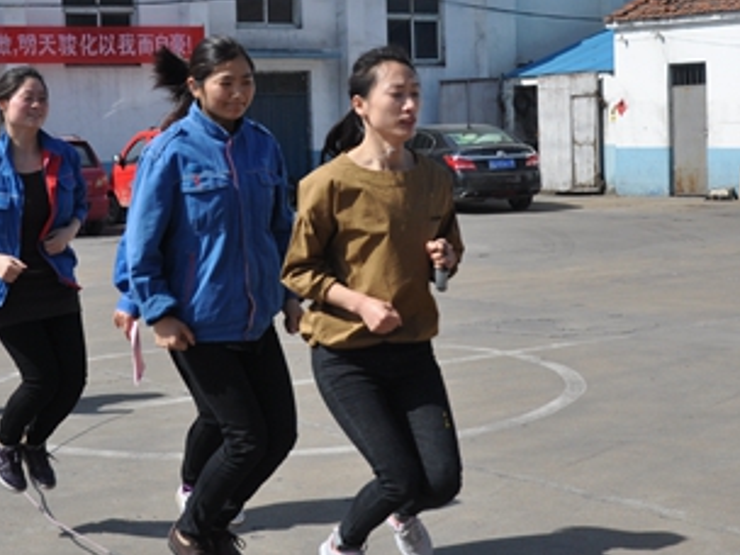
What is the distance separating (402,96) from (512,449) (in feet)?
9.62

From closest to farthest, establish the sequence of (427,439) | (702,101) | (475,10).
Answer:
(427,439)
(702,101)
(475,10)

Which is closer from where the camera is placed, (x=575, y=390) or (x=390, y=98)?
(x=390, y=98)

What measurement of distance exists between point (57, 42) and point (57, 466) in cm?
2135

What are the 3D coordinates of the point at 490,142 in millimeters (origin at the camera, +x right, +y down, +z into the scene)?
(2263, -2539, 25738)

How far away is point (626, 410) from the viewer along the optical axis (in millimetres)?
7761

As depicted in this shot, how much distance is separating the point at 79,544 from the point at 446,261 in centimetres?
212

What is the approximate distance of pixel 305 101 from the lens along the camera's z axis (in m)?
30.9

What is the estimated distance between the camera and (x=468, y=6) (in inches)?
1284

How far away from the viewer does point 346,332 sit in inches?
176

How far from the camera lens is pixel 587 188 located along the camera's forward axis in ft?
97.0

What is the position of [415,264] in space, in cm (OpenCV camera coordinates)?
(15, -4, 456)

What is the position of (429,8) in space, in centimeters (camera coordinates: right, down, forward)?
(141, -637, 3235)

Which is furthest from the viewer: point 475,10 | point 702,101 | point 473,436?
point 475,10

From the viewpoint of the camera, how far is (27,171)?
6065 millimetres

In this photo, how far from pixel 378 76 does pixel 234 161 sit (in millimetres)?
632

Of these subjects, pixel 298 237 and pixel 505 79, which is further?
pixel 505 79

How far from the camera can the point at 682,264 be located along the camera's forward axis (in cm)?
1550

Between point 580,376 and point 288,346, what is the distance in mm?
2845

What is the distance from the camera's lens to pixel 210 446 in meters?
5.25

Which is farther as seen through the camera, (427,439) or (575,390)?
(575,390)

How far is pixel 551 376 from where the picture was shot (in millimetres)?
8889

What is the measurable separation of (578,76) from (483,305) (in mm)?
17949
